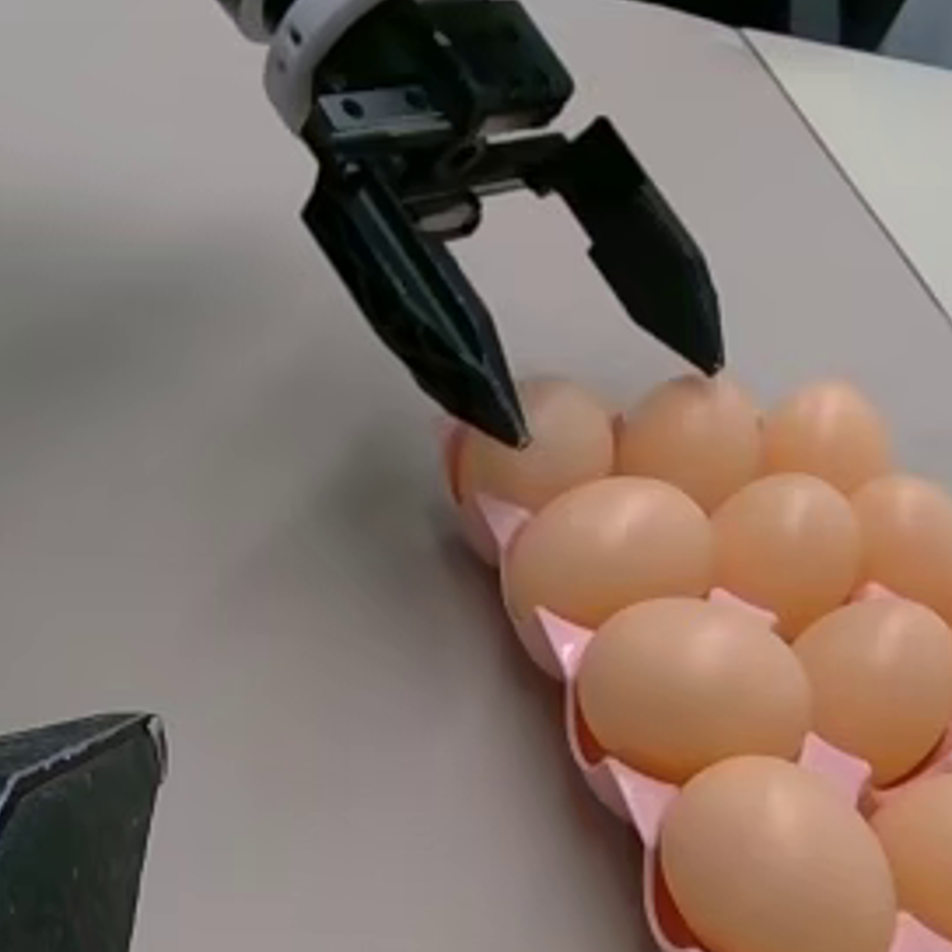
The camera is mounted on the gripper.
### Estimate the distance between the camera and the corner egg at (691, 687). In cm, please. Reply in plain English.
28.0 cm from the camera.

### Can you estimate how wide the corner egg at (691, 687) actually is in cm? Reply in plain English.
That'd be about 4.6 cm.

